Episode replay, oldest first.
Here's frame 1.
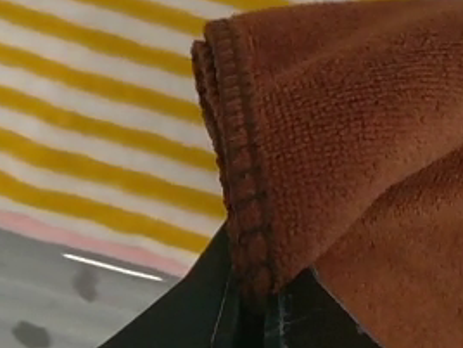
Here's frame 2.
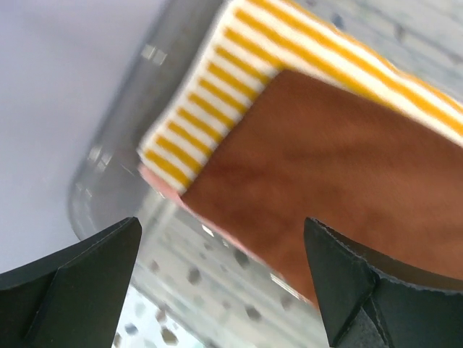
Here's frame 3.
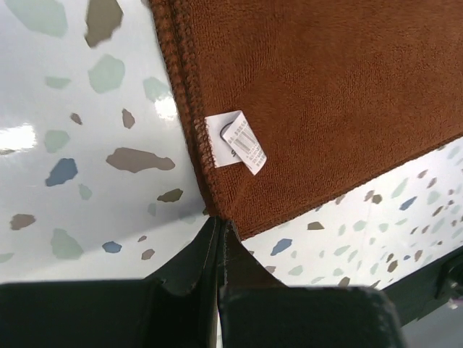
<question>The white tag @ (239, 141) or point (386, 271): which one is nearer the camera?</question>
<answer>the white tag @ (239, 141)</answer>
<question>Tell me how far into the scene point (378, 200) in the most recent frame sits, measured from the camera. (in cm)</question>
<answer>~23.3 cm</answer>
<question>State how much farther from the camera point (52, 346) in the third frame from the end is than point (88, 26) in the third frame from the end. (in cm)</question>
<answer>~9.3 cm</answer>
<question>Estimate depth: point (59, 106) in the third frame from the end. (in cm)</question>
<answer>~26.4 cm</answer>
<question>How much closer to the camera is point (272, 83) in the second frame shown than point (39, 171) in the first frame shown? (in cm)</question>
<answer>5.8 cm</answer>
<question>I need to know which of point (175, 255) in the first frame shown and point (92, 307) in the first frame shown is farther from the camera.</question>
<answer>point (92, 307) in the first frame shown</answer>
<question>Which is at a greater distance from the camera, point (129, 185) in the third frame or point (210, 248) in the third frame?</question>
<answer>point (129, 185) in the third frame</answer>
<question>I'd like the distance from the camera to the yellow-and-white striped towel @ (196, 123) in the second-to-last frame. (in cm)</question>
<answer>~24.6 cm</answer>
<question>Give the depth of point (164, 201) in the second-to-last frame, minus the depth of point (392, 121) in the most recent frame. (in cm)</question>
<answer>12.9 cm</answer>
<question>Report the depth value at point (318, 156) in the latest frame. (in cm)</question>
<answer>~17.3 cm</answer>
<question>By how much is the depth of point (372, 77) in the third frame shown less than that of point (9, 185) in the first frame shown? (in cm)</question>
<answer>11.4 cm</answer>
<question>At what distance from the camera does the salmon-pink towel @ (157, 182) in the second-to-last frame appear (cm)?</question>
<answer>~26.3 cm</answer>
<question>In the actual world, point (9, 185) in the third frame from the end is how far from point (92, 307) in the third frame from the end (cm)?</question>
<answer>~8.6 cm</answer>
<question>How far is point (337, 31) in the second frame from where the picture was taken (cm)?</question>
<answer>~22.4 cm</answer>
